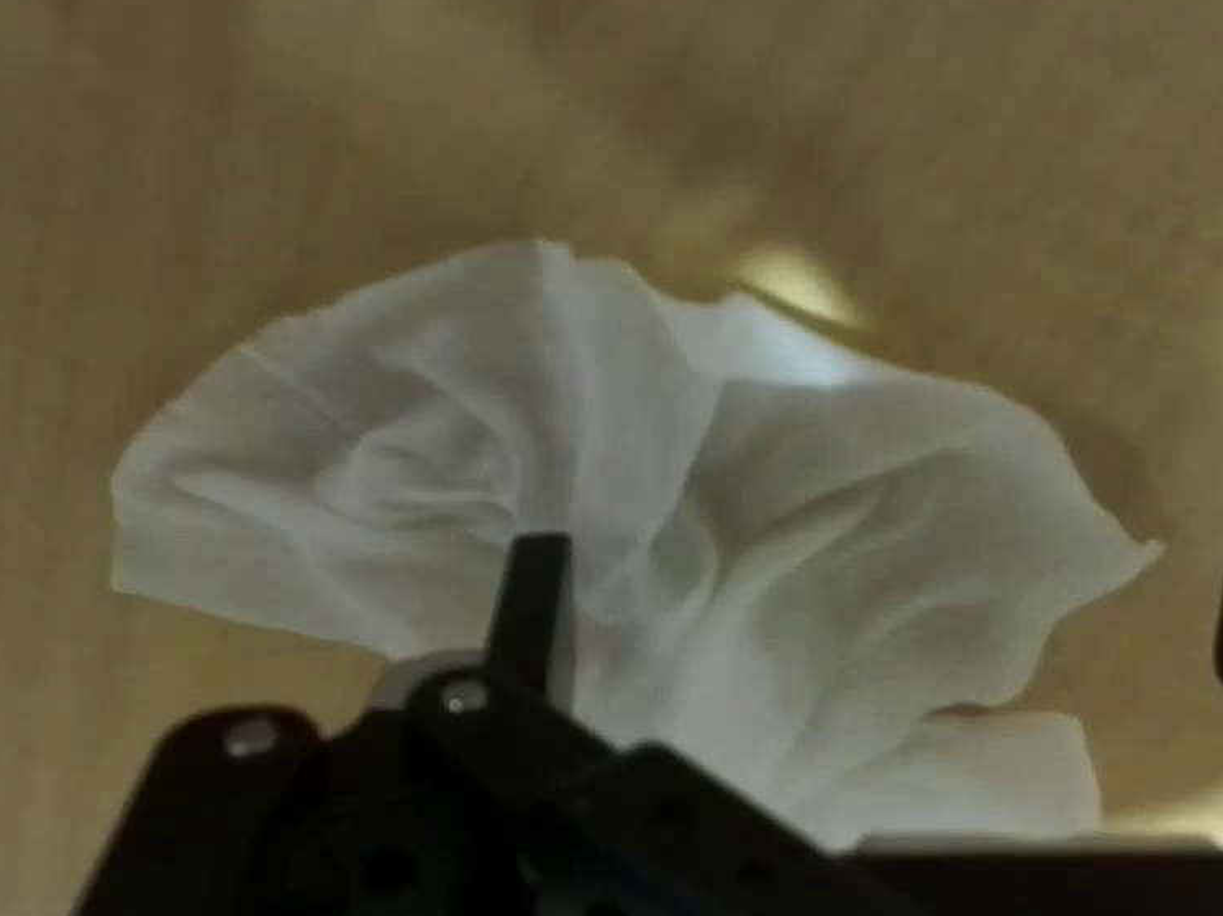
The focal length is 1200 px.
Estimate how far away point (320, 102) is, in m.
0.140
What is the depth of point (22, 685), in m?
0.203
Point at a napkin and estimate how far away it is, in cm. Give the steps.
Location: (840, 531)
Edges: (211, 365), (1037, 664)
Span in pixels = √((1037 − 211)² + (664 − 365)²) = 878 px
Real span ≈ 12.9 cm
Distance from the camera = focal length × real span / span in pixels = 1200 × 12.9 / 878 = 17.6 cm
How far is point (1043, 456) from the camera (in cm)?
16.6
